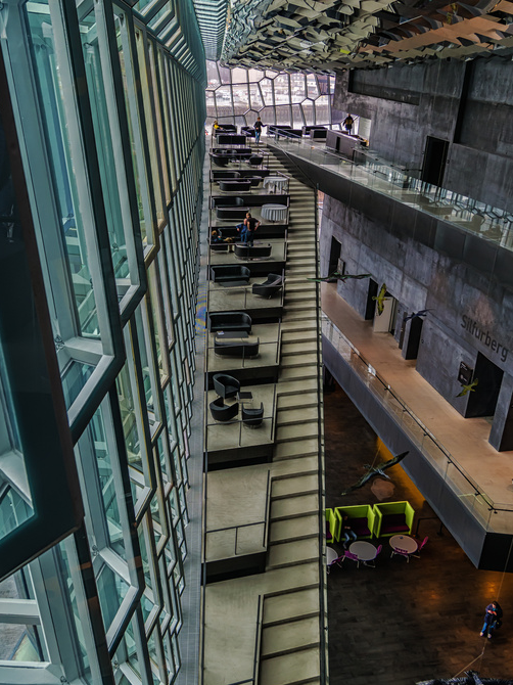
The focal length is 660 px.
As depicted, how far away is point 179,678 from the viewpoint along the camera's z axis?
29.4 feet

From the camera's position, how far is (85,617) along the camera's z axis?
3.31m

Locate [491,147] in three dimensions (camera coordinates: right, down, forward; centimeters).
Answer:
(743, -618, 2122)

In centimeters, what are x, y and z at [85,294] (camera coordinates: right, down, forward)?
(-106, -29, 404)

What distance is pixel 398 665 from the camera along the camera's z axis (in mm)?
15196

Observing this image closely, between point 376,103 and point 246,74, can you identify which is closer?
point 376,103

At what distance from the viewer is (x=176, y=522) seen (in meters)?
10.1

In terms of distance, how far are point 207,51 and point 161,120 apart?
193 ft

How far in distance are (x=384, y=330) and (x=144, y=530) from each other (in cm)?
2582

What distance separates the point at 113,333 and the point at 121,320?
285mm

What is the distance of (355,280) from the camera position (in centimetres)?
3405

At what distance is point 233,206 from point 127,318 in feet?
75.9

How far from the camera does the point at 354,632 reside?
53.2ft

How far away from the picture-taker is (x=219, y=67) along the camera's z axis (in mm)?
71781

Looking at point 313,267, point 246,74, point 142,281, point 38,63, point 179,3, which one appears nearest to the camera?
point 38,63

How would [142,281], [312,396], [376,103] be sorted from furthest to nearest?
[376,103] > [312,396] > [142,281]

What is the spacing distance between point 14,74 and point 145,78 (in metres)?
4.64

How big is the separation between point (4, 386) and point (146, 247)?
5.08m

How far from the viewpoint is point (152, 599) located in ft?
20.3

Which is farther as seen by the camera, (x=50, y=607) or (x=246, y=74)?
(x=246, y=74)

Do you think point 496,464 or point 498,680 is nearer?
point 498,680

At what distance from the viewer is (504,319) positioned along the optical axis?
19.6m

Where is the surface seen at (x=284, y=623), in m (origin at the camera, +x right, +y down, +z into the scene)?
(0.47, 4.74, 11.02)
